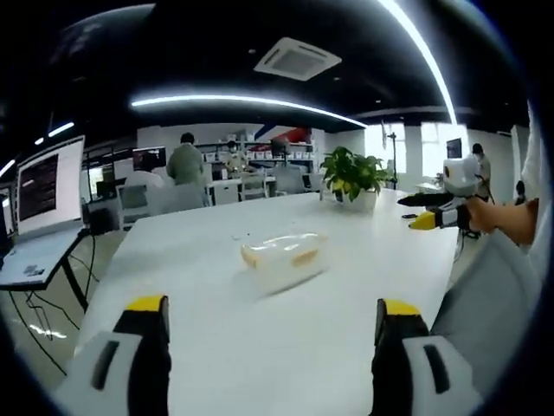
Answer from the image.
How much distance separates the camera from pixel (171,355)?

170 mm.

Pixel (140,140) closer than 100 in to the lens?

No.

